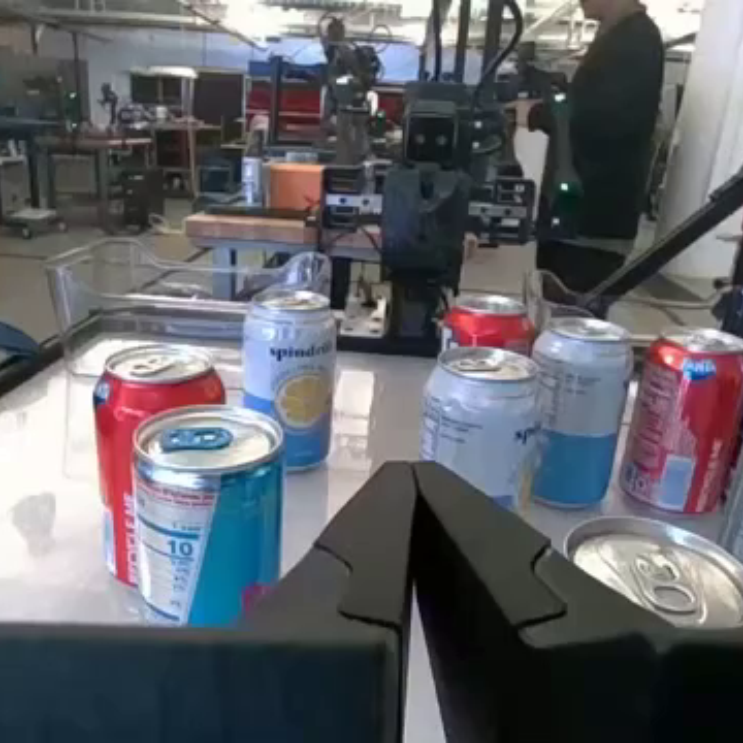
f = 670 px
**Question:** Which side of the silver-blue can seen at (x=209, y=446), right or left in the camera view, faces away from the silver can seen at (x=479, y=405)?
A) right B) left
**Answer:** B)

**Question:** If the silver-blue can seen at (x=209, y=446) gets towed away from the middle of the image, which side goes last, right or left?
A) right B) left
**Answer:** A)

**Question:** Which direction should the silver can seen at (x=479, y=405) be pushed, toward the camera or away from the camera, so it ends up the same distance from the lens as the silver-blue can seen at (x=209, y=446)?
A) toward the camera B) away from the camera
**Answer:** A)

